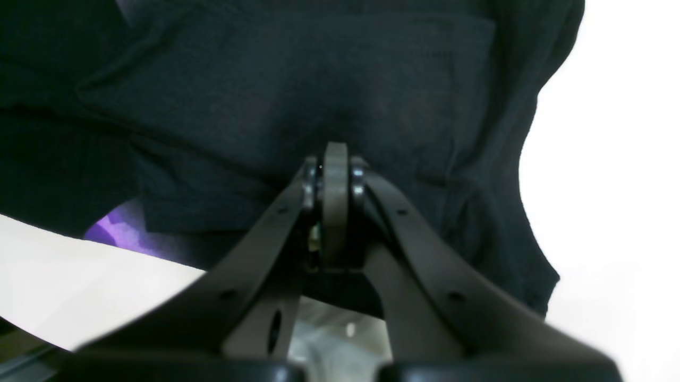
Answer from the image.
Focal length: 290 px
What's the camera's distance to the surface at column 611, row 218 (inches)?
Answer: 7.7 in
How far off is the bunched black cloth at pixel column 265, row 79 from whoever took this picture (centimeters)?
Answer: 17.7 cm
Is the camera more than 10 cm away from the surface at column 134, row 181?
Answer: Yes
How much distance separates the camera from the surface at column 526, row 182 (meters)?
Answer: 0.197 m
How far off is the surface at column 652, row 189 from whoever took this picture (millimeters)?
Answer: 191 mm
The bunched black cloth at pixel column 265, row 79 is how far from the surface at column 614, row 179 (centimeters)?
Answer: 23.8 cm
